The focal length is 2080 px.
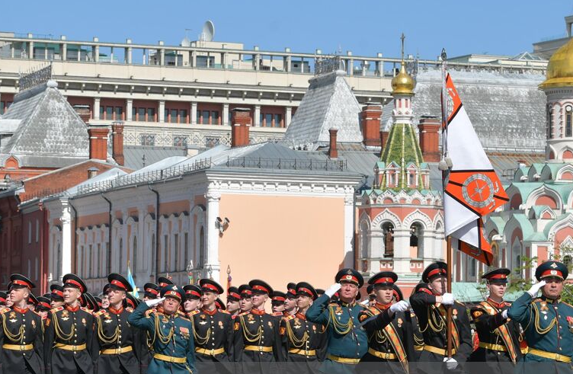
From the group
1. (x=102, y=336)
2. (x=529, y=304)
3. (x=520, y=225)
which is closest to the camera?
(x=529, y=304)

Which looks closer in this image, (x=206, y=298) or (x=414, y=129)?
(x=206, y=298)

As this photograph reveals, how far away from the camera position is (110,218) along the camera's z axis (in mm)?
78471

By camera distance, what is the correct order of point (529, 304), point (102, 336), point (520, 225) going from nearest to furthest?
point (529, 304)
point (102, 336)
point (520, 225)

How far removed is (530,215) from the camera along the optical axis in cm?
7056

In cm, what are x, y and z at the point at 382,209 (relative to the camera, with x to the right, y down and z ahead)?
(331, 76, 7228)

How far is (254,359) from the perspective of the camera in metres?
19.2

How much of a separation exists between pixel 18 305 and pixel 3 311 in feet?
0.50

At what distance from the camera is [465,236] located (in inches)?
703

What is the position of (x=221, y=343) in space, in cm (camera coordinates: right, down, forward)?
(-60, 144, 1912)

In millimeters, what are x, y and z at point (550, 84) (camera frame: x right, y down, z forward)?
(9181, -3555, 72912)

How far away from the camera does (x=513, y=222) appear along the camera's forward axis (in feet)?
232

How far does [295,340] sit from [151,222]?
55.6 meters

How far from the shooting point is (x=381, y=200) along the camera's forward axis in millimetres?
72282

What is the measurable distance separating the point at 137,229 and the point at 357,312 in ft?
195

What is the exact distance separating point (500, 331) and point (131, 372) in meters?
3.90

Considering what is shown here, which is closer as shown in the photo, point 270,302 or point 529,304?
point 529,304

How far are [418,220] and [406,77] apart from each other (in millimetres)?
5732

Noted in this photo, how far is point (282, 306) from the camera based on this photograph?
19.5m

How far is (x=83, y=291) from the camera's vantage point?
19172 mm

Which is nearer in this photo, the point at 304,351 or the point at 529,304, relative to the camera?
the point at 529,304

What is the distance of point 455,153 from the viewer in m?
17.9

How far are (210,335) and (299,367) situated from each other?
88 cm
